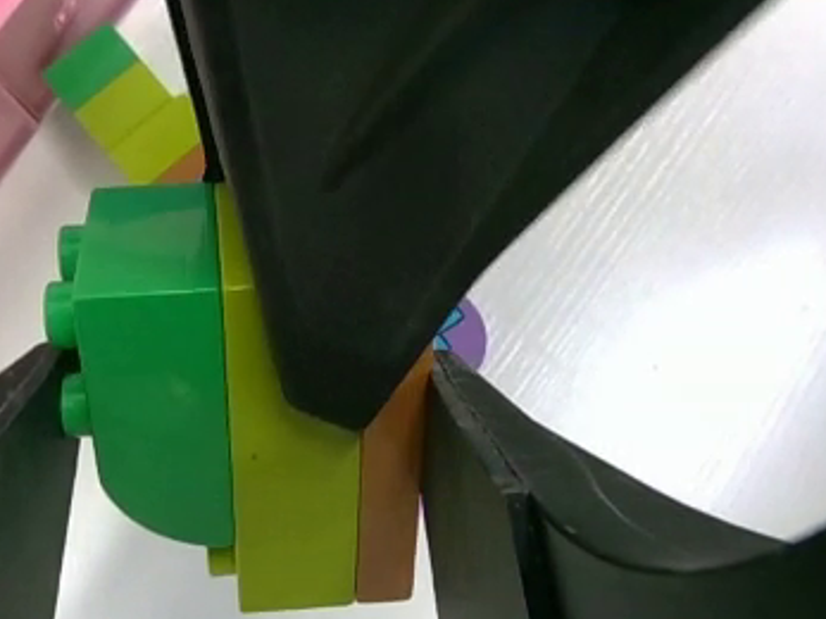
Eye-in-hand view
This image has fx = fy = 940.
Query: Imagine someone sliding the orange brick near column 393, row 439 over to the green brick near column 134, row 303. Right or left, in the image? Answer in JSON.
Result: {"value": "left"}
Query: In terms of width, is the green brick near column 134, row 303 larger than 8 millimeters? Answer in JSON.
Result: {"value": true}
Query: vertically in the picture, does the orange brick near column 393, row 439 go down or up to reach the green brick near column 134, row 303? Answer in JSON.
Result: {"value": "up"}
